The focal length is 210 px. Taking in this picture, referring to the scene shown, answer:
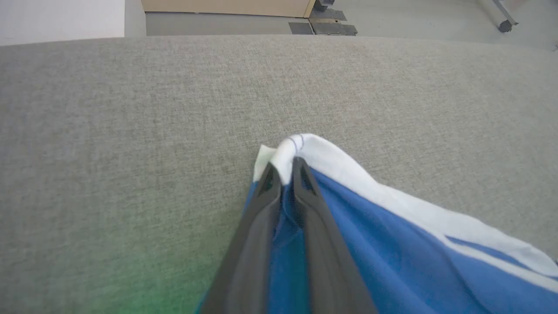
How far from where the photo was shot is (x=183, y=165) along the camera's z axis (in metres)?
0.104

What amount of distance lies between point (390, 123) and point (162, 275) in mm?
154

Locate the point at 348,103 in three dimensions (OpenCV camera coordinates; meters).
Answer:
(0.048, -0.031, 0.146)

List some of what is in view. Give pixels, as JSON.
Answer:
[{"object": "wooden board", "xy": [226, 6]}, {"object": "garment", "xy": [370, 236]}]

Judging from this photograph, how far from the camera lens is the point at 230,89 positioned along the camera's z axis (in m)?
0.129

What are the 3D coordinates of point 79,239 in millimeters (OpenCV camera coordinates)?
(-80, 36, 82)

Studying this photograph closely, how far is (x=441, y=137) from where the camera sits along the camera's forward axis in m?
0.152

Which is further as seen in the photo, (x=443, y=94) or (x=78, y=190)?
(x=443, y=94)

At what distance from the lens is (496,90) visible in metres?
0.197

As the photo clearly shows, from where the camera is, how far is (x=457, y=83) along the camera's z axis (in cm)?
18.6

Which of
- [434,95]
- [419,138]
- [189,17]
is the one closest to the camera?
[419,138]

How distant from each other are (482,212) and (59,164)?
0.236 meters

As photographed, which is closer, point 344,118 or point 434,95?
point 344,118

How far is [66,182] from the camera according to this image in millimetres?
89

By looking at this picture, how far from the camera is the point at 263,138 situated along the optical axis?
12.1cm

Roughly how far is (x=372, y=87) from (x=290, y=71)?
6.2 centimetres

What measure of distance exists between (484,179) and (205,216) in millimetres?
185

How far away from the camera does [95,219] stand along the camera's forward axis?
3.41 inches
